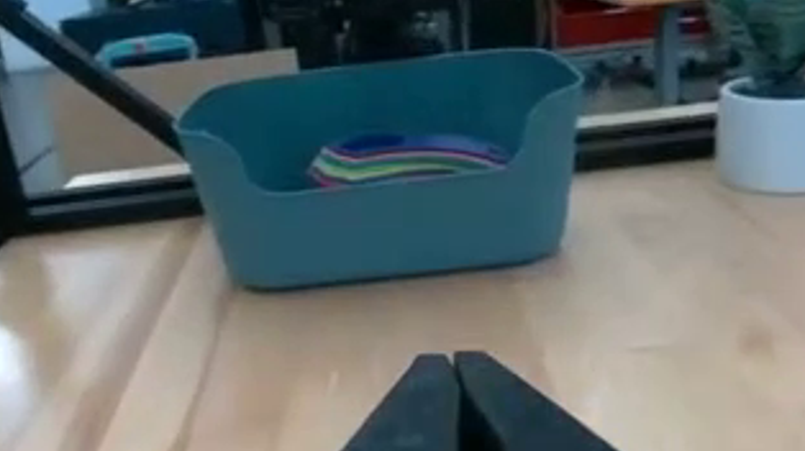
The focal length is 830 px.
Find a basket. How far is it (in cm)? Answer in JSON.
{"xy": [306, 237], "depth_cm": 52.7}
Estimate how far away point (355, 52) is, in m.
0.667
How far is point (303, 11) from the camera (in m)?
0.583
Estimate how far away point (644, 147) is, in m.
0.722
